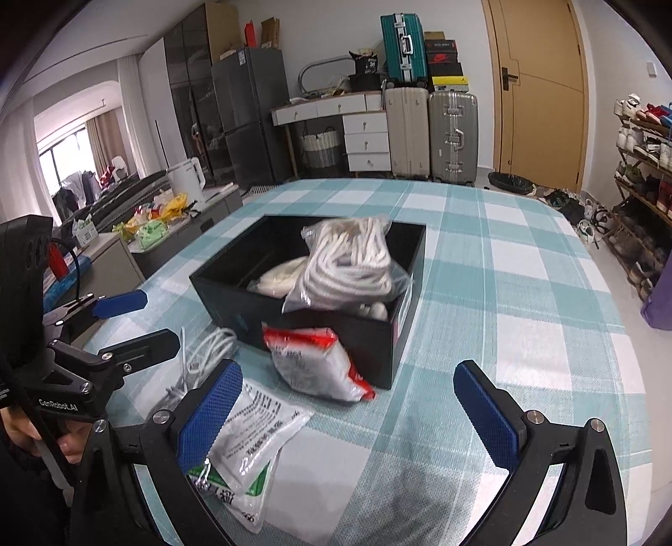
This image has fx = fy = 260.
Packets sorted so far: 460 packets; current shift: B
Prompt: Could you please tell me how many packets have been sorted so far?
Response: So far, 460 packets have been sorted.

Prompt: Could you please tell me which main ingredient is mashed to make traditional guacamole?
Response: Ripe avocado

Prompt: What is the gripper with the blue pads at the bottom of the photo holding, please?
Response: Nothing, its jaws are open

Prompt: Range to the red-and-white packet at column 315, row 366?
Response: 140 millimetres

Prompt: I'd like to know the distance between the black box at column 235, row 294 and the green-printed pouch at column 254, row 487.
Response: 133 millimetres

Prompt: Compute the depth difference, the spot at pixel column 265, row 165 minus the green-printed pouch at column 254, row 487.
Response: 1959 millimetres

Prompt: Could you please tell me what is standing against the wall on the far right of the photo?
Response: It is a rack filled with shoes.

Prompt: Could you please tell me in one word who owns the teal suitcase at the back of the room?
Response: Unknown

